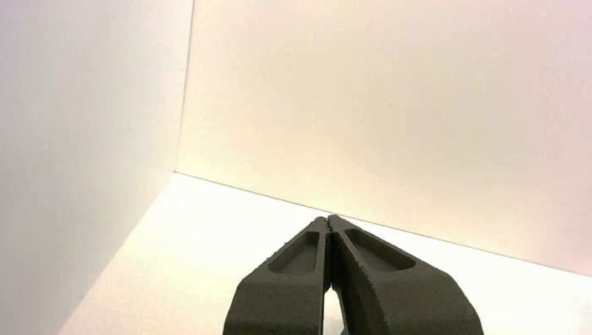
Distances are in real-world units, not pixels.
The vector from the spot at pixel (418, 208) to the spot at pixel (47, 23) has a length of 74cm.
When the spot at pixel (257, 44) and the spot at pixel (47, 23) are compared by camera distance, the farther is the spot at pixel (257, 44).
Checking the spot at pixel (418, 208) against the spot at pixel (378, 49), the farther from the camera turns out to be the spot at pixel (418, 208).
